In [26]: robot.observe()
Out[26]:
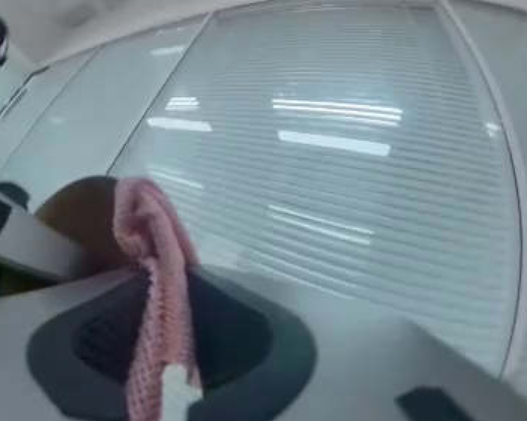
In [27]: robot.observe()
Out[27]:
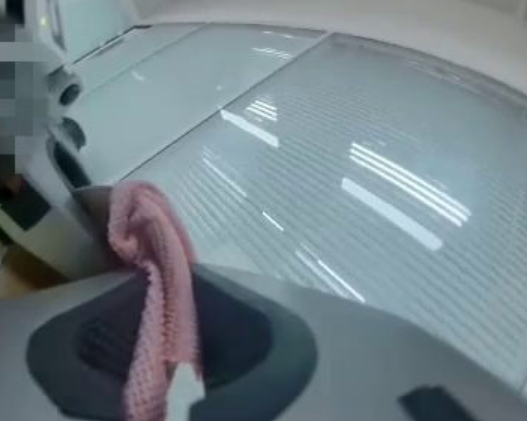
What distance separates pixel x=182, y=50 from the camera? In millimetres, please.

1190 millimetres

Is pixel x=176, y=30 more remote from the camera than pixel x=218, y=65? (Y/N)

Y

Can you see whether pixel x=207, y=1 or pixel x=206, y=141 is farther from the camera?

pixel x=207, y=1

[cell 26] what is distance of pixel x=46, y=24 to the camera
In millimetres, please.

1512 millimetres

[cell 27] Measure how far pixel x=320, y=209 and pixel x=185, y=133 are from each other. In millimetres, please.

498 millimetres

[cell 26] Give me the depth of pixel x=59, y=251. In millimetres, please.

85 millimetres

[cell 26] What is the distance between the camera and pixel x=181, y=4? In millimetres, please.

1021 millimetres

